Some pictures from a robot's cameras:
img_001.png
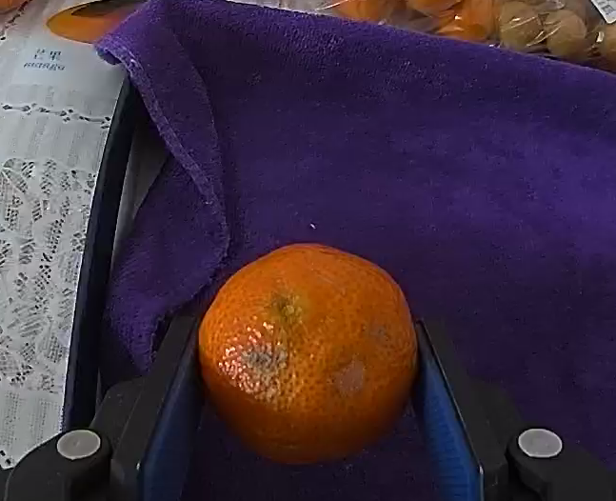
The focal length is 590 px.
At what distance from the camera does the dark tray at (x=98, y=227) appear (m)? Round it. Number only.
0.13
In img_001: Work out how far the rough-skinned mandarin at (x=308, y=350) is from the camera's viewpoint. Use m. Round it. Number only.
0.10
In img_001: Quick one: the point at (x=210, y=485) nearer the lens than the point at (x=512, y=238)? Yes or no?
yes
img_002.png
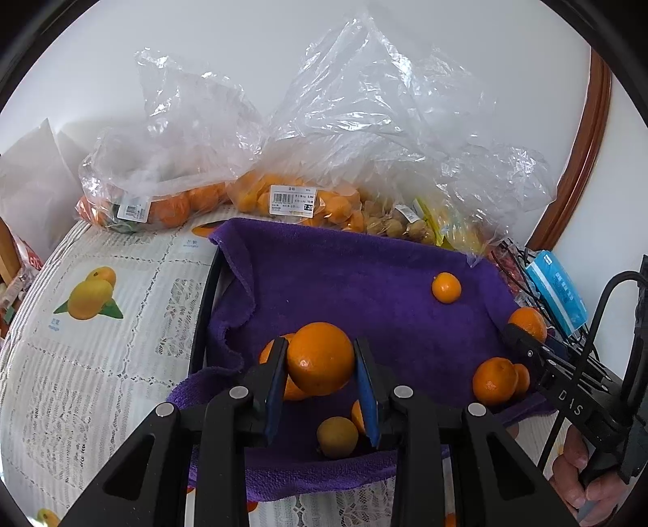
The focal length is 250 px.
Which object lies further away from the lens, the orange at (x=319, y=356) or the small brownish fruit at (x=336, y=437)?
small brownish fruit
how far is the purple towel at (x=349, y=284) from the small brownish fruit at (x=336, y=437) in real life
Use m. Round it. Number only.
0.15
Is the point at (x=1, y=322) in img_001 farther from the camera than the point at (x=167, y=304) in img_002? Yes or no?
no
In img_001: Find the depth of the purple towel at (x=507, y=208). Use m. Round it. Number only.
0.21
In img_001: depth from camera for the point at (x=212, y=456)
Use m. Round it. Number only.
0.14
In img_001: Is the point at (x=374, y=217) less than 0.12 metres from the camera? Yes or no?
no
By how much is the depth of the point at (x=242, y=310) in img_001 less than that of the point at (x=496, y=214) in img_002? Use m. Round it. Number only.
0.10
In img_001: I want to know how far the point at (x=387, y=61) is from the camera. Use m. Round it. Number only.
0.20
